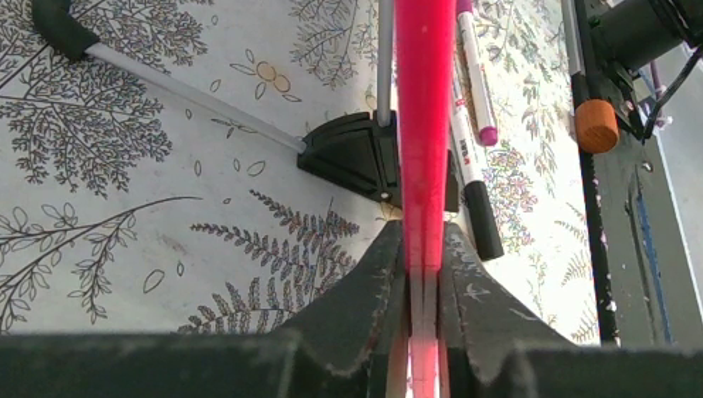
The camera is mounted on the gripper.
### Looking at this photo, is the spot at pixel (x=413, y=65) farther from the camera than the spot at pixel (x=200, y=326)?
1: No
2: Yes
1

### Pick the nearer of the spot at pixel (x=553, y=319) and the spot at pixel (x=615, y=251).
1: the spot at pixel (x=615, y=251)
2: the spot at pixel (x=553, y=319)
2

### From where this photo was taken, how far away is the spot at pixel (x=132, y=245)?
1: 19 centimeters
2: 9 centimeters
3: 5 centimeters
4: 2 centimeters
1

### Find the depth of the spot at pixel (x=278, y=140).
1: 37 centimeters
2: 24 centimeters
2

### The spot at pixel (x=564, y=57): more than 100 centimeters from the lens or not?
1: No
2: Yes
1

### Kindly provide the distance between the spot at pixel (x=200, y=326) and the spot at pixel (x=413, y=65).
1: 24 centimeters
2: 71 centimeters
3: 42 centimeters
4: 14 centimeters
4

